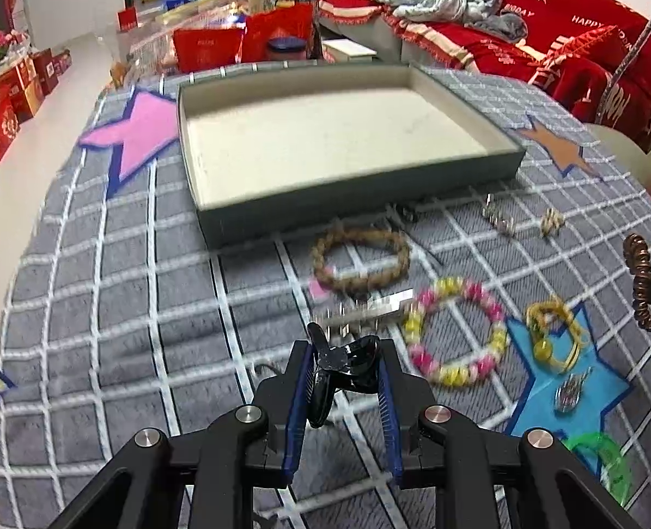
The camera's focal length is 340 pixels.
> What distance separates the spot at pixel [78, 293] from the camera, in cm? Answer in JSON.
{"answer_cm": 18.0}
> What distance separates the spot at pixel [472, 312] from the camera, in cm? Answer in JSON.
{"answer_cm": 19.4}
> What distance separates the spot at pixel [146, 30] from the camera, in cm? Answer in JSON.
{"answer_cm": 62.0}
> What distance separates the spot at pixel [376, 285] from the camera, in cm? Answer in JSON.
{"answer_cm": 20.1}
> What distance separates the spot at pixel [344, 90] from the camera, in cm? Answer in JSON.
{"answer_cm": 36.2}
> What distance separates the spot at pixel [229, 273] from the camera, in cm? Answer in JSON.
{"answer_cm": 19.9}
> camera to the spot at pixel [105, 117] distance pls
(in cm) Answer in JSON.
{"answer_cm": 31.5}
